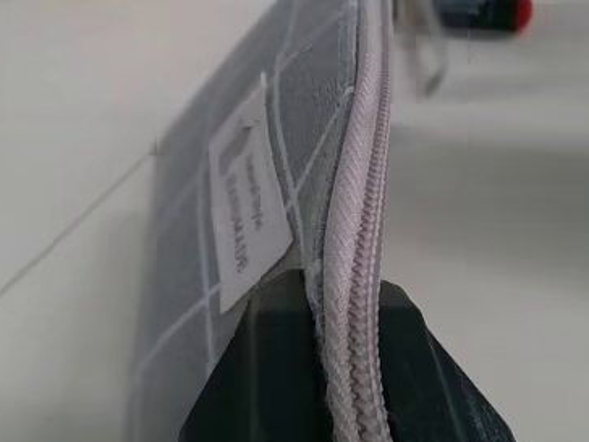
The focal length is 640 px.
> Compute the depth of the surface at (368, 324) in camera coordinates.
6.7 cm
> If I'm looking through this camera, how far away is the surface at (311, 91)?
12.4 cm
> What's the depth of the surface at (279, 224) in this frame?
11.1 cm
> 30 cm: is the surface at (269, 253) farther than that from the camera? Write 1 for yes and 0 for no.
0
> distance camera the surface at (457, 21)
36.3 cm
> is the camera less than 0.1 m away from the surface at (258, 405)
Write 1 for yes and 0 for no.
1
